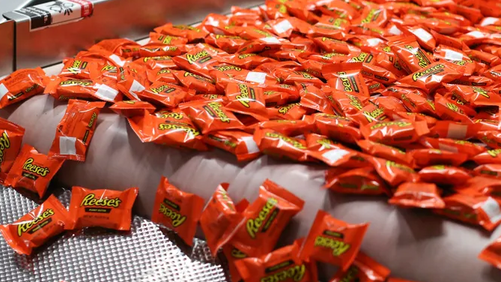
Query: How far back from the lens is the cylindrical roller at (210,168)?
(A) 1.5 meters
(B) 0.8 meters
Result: A
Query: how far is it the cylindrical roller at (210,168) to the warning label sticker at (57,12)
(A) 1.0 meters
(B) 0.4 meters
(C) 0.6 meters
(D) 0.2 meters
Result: B
